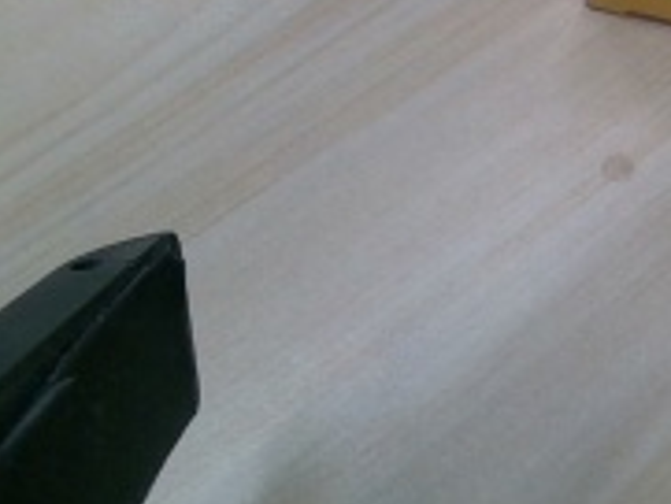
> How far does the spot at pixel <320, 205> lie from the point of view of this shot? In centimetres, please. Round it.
approximately 15 centimetres
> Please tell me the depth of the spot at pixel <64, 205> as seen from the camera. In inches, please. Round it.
approximately 6 inches
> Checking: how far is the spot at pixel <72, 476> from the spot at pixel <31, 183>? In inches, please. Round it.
approximately 4 inches
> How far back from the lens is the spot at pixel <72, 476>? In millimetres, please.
approximately 74 millimetres
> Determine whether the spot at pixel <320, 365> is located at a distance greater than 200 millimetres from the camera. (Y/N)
N
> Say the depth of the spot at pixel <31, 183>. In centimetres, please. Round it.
approximately 16 centimetres
